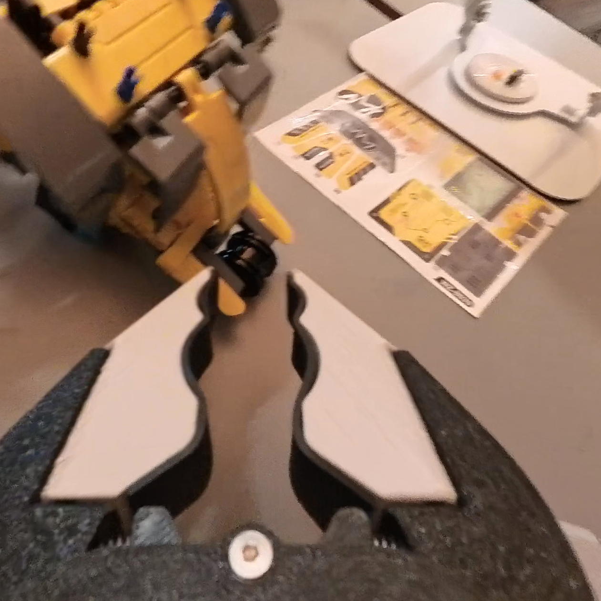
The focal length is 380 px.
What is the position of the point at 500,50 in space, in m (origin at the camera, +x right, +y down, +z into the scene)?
(0.178, -0.228, 0.381)

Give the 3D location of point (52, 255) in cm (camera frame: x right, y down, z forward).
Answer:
(-14.0, -2.5, 20.0)

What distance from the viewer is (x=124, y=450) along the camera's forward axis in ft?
0.217

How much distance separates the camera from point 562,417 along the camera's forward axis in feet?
0.721

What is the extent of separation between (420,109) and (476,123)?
45mm

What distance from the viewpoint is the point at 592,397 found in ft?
0.755

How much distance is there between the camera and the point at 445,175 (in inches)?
11.63

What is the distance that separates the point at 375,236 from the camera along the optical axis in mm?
255

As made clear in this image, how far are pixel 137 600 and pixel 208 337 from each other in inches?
2.56

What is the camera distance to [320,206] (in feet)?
0.845

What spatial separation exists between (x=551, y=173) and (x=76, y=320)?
0.343 meters

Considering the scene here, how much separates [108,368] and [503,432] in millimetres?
199

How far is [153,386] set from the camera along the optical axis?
80 millimetres

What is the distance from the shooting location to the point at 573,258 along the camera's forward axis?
0.280 metres

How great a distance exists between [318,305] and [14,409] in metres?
0.152

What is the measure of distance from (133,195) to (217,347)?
0.085m

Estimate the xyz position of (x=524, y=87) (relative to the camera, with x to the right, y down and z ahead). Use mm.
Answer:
(181, -176, 348)

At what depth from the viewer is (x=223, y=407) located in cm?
18.3
